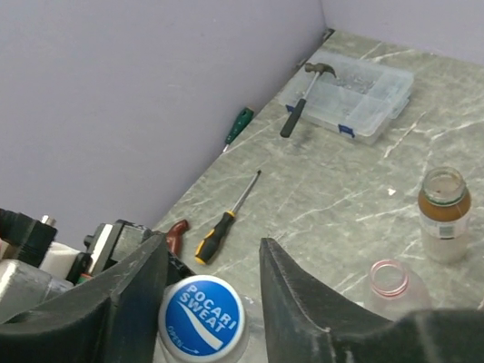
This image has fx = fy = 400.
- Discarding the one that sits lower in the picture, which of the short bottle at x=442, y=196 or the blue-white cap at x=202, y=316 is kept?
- The short bottle.
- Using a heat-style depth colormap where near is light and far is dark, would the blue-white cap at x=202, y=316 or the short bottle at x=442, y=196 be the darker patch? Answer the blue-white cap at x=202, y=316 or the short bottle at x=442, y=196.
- The short bottle.
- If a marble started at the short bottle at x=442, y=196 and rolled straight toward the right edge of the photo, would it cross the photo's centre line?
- No.
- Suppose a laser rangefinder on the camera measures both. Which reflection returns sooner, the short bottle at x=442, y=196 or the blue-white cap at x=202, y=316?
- The blue-white cap.
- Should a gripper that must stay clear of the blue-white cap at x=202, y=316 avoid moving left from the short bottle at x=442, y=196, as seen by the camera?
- Yes.
